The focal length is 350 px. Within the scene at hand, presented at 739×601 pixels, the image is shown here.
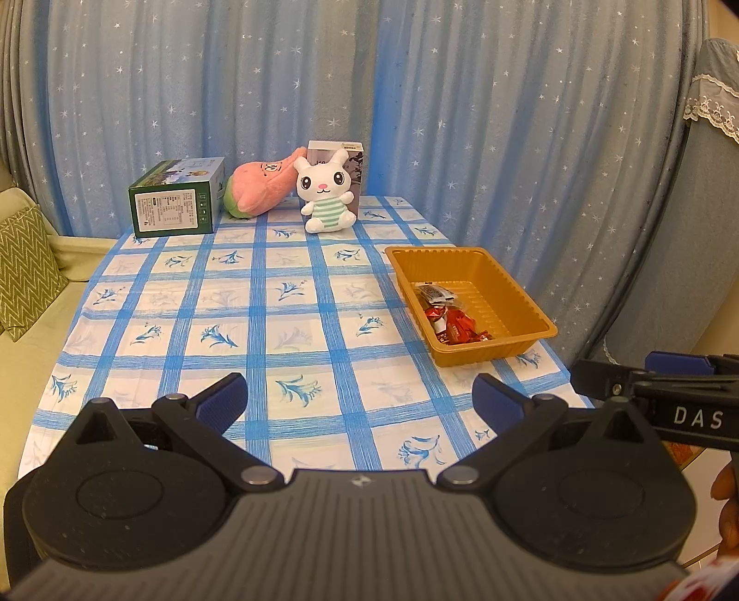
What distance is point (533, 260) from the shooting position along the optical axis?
1206 mm

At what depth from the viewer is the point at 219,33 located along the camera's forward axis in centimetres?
78.3

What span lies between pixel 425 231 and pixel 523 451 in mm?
836

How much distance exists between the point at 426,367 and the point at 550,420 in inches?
16.27

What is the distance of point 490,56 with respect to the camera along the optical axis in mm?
801

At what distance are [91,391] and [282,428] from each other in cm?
28.1

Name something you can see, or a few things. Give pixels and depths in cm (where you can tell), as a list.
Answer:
- orange plastic tray (517, 296): 55.3 cm
- white rabbit plush (328, 194): 75.4 cm
- green box (178, 204): 69.0 cm
- pink plush (261, 190): 78.2 cm
- green cushion (23, 268)
- tall carton (354, 160): 78.8 cm

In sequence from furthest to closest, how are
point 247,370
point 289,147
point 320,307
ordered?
point 289,147
point 320,307
point 247,370

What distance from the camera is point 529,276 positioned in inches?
49.27

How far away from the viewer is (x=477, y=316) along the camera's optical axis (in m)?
0.593

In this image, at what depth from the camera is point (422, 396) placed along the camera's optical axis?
436 millimetres

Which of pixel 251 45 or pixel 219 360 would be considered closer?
pixel 219 360

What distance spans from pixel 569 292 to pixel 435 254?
3.198 feet

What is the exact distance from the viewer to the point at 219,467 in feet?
0.200

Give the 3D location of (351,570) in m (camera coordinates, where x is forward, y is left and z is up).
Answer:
(0.038, 0.001, -0.040)

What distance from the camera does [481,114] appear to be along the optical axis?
909mm

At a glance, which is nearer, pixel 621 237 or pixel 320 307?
pixel 320 307

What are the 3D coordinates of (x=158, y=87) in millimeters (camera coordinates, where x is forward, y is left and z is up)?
(825, 651, 660)
